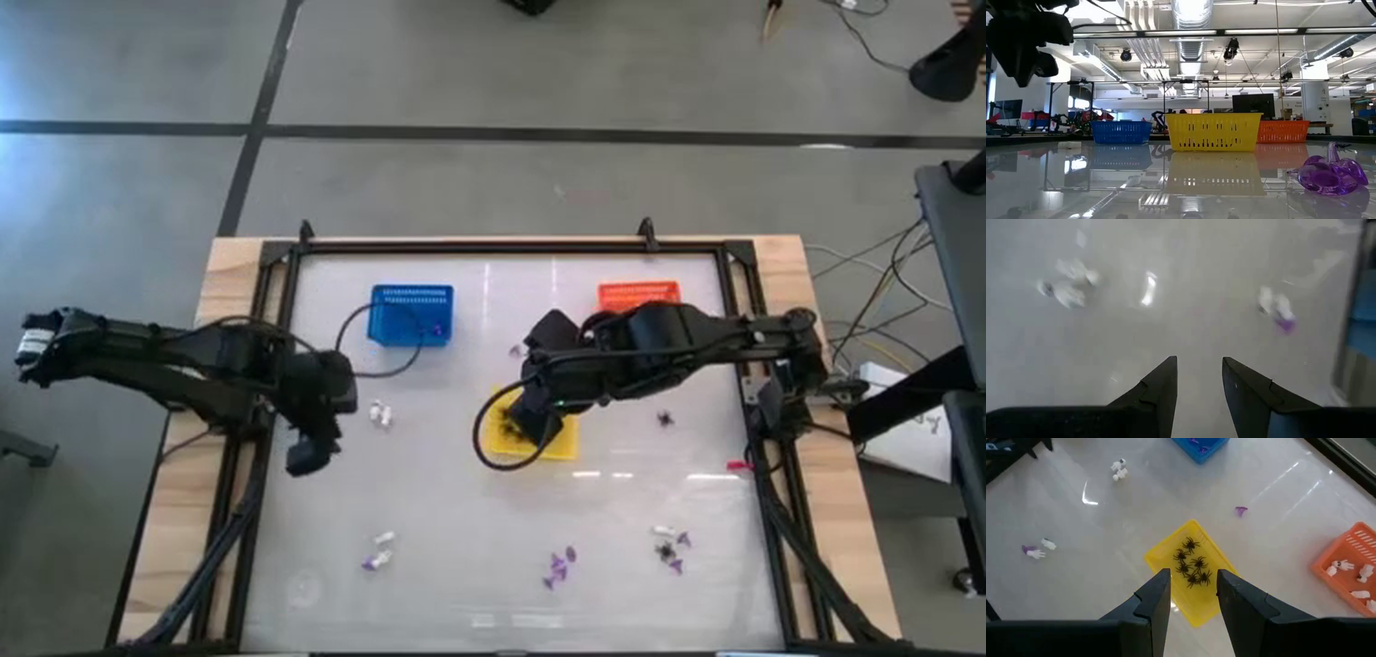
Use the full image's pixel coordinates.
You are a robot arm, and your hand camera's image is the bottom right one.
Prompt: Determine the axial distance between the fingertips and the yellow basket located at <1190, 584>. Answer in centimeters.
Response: 23.6 cm

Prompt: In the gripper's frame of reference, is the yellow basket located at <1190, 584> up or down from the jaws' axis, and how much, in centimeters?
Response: 14.7 cm down

